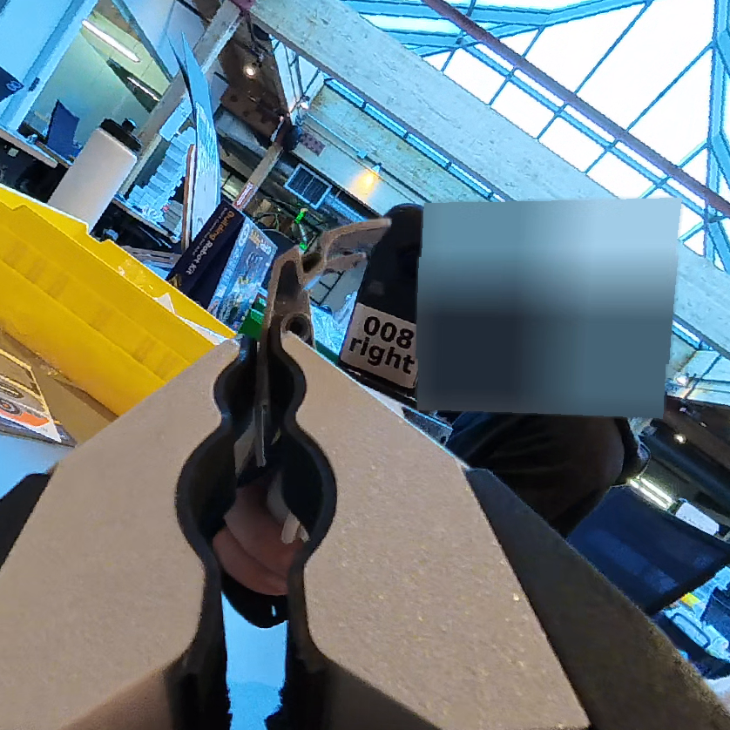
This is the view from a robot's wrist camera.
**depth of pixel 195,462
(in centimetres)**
Around 9.5cm.

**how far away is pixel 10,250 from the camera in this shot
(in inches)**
Around 22.3in.

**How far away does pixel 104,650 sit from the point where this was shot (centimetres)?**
Around 6.7cm.

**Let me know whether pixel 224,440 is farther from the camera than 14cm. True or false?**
False.

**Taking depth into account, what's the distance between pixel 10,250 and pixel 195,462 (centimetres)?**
Around 56.0cm.

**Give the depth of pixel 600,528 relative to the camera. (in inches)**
Around 59.2in.

